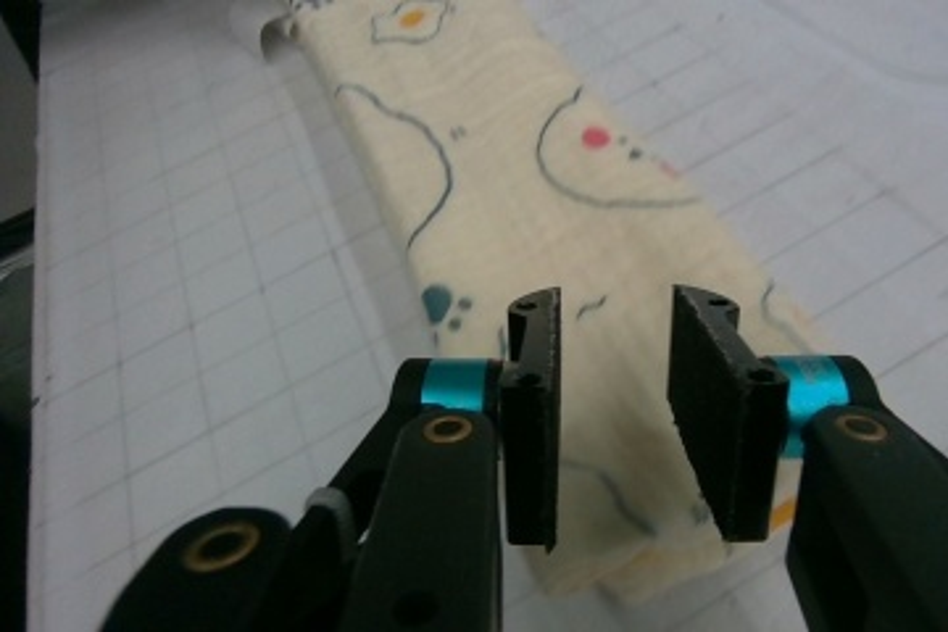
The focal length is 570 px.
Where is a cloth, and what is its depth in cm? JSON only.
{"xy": [533, 198], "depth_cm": 14.9}
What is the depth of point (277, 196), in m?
0.196
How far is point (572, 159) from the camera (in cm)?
15.1
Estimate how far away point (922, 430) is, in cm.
12.0
